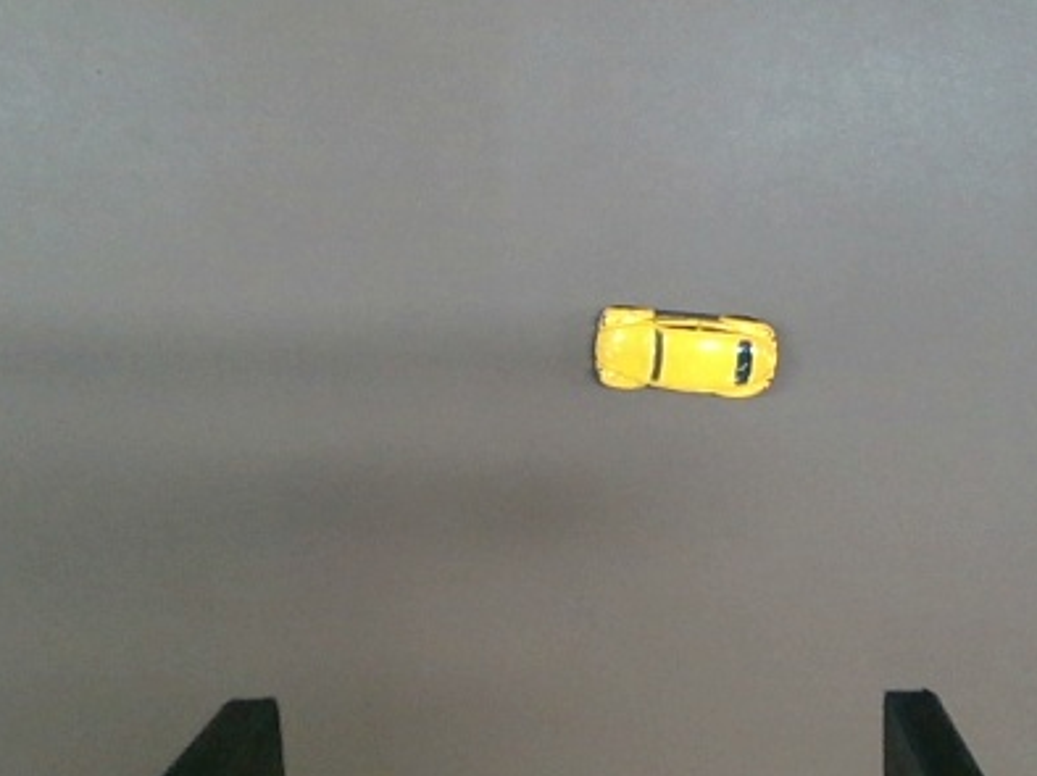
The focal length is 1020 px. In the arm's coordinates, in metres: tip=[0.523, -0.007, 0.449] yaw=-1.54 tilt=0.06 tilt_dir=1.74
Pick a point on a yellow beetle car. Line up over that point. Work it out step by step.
Yellow beetle car: at (696, 353)
Going straight down, the gripper lands at: (672, 353)
Gap right in the image ≈ 0.014 m
Gap up in the image ≈ 0.000 m
Image right, in the arm's axes = (cos(yaw), sin(yaw)) = (cos(-1.54), sin(-1.54)) = (0.031, -1.000)
Image up, in the arm's axes = (-sin(yaw), cos(yaw)) = (1.000, 0.031)
Move = gap right · image right + gap up · image up = 0.014 · (0.031, -1.000) + 0.000 · (1.000, 0.031) = (0.000, -0.014) m
Target = tip + move = (0.523, -0.007) + (0.000, -0.014) = (0.523, -0.021) m
Length of the move = √(0.000² + (-0.014)²) = 0.014 m
Lined up before the move (within 0.02 m)? 0.014 < 0.02, so yes
